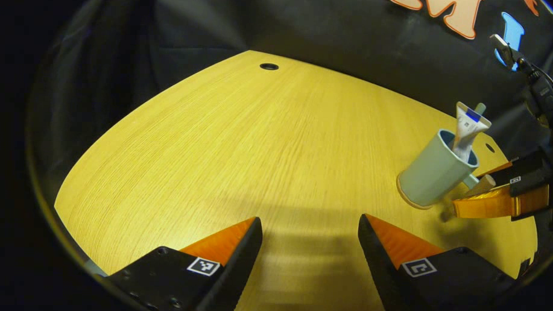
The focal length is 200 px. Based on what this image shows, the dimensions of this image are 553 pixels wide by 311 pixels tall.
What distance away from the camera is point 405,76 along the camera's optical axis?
47.9 centimetres

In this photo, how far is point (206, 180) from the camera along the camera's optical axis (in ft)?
0.77

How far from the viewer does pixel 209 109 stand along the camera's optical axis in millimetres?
333

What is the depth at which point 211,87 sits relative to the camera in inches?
15.38

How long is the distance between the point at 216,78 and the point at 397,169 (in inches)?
17.91

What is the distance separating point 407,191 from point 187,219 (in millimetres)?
304

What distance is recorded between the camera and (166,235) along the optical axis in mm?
172

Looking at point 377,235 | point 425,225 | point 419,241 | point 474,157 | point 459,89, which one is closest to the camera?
point 419,241

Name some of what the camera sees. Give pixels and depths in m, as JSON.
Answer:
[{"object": "cup", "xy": [434, 172], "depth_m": 0.193}, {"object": "desktop", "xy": [265, 148], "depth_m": 0.288}]

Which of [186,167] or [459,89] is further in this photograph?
[459,89]

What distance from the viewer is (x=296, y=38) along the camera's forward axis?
506mm

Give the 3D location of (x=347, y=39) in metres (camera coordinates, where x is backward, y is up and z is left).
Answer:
(-0.458, 0.402, -0.198)

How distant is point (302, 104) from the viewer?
0.39 m

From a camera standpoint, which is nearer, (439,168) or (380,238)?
(380,238)

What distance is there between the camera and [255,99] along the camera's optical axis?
380mm

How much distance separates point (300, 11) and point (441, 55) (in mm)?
482

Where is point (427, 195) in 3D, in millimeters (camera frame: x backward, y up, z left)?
(-212, -73, -214)

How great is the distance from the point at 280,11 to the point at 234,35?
0.18 m
